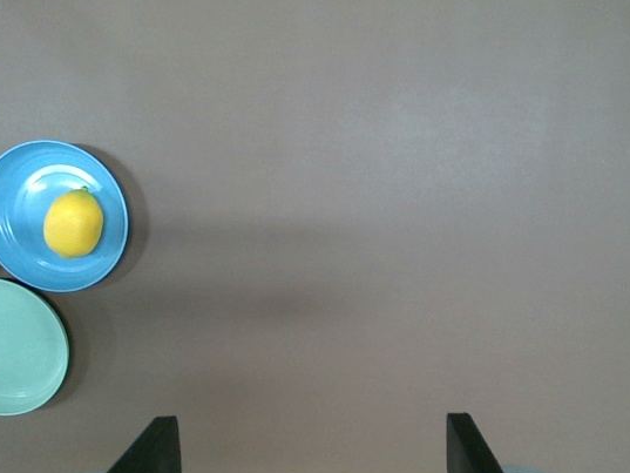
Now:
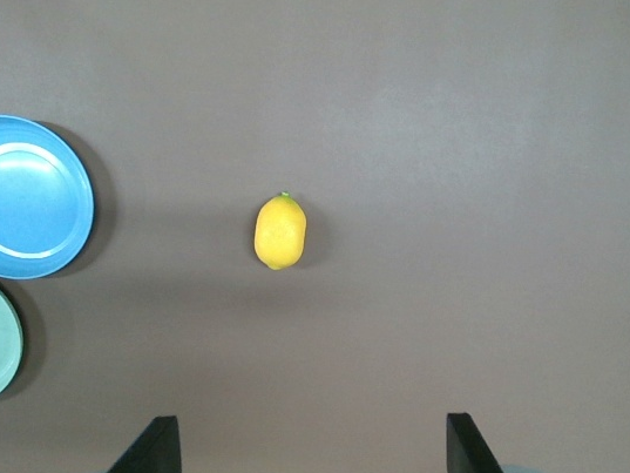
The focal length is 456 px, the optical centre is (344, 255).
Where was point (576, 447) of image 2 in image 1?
[607, 442]
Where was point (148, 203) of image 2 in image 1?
[179, 216]
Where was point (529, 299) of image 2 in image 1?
[552, 295]
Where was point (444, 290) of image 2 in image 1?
[466, 289]
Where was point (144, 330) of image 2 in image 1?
[179, 337]
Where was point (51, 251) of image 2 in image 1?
[89, 265]
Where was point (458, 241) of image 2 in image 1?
[478, 240]
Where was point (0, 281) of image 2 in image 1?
[46, 294]
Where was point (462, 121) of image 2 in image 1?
[477, 123]
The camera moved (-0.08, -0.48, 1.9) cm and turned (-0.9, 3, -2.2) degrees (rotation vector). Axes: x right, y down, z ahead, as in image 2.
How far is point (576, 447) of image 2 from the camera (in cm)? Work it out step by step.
In image 1: (607, 442)
Lens distortion: small
Without the rotation = (607, 442) rotated by (0.9, -3, 2.2) degrees = (568, 438)
Disparity in y = 438 − 447 = -9 px, too small to triangulate
Depth by eye ≈ 64.1 cm
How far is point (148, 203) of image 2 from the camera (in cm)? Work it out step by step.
In image 1: (179, 216)
Lens distortion: small
Without the rotation = (179, 216) rotated by (0.9, -3, 2.2) degrees = (153, 201)
Disparity in x = 153 − 148 = 5 px, too small to triangulate
Depth by eye ≈ 58.0 cm
